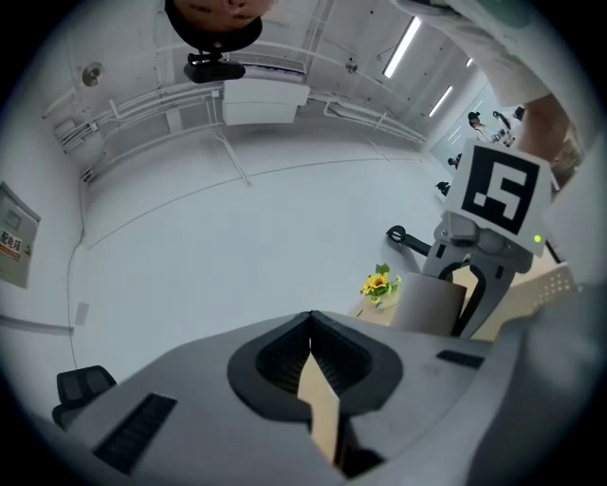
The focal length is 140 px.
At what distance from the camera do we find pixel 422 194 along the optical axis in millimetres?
1996

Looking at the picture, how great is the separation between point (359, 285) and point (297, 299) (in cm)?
46.0

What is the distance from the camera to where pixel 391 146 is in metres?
2.601

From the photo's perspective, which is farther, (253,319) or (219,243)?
(219,243)

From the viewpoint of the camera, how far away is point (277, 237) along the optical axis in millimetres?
945

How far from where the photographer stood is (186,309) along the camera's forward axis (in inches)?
23.99

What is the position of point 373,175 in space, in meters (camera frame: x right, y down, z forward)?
(0.899, -0.884, 1.680)

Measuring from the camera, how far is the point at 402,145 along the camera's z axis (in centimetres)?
309.4

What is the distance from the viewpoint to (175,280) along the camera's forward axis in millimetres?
651

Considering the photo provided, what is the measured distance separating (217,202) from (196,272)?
20.32 inches

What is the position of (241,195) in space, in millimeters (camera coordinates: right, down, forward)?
(-482, -360, 1010)

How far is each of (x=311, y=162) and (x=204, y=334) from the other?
66.33 inches

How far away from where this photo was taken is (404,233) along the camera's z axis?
3.659 ft

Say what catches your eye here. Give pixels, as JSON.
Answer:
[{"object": "cup", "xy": [430, 302]}]

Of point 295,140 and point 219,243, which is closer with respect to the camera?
point 219,243

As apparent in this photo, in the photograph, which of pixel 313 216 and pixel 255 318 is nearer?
pixel 255 318

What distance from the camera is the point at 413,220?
1.533 meters

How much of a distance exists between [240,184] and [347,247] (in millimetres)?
981
